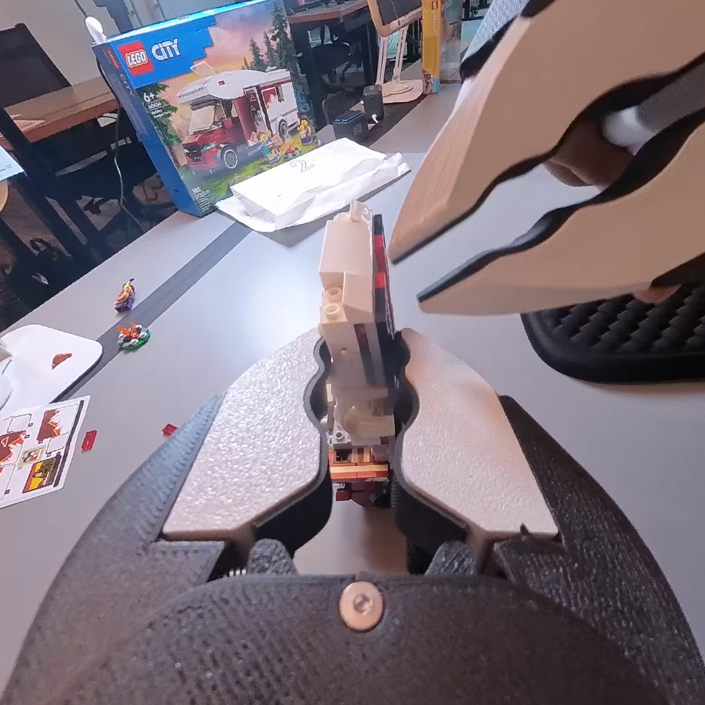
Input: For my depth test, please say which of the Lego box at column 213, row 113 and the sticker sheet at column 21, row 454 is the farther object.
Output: the Lego box
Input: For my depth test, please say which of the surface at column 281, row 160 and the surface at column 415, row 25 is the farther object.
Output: the surface at column 415, row 25
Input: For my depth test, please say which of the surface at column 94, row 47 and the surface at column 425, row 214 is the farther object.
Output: the surface at column 94, row 47
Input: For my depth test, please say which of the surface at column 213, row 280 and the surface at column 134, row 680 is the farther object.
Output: the surface at column 213, row 280
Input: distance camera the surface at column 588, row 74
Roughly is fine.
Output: 7 centimeters
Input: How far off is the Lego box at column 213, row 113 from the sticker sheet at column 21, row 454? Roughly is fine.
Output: 50 centimeters
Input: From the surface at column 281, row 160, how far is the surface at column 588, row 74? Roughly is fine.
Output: 66 centimeters
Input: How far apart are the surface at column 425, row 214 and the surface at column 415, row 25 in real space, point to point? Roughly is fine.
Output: 381 centimeters
